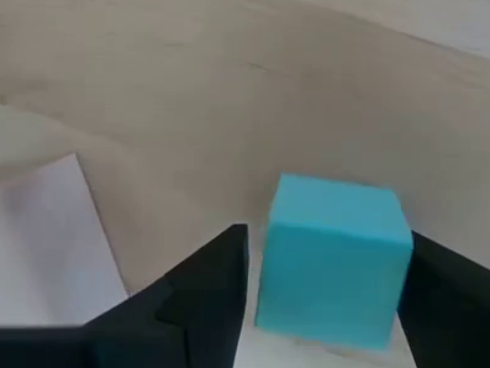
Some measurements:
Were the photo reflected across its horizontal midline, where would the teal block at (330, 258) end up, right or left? right
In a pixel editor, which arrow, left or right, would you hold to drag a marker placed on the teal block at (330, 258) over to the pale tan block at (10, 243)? left
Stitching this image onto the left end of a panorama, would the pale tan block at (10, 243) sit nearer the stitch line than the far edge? no
